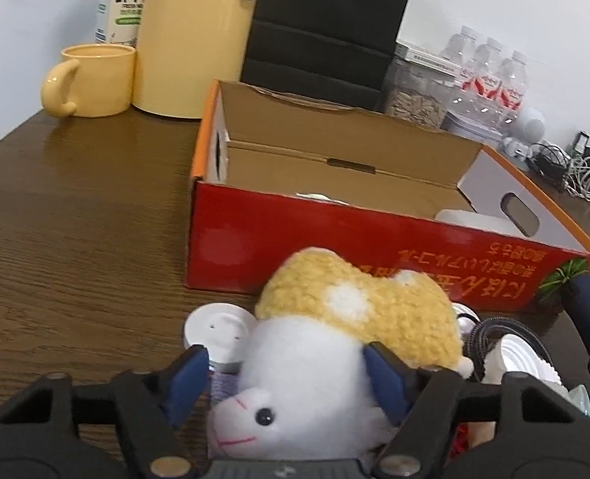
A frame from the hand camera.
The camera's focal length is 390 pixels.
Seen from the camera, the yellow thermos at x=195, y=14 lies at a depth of 38.1cm.
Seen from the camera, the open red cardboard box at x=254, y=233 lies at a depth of 20.3cm.
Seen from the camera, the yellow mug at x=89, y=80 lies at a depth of 37.9cm.
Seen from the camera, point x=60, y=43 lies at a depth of 58.5cm.
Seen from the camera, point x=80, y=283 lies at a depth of 20.6cm.
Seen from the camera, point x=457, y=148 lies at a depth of 44.1cm.
